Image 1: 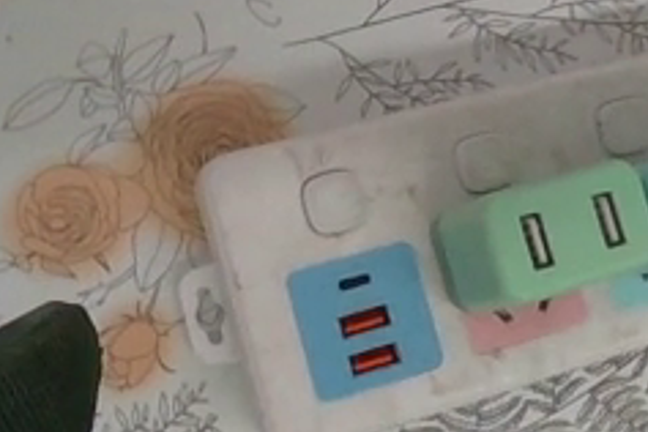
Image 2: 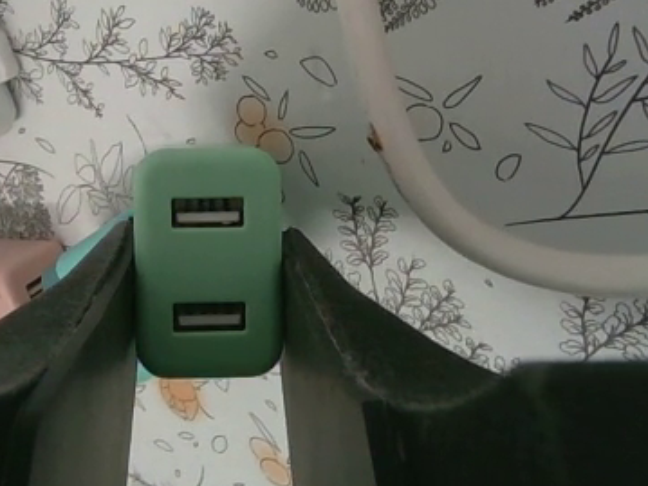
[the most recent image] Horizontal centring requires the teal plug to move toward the right.
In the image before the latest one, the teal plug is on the right.
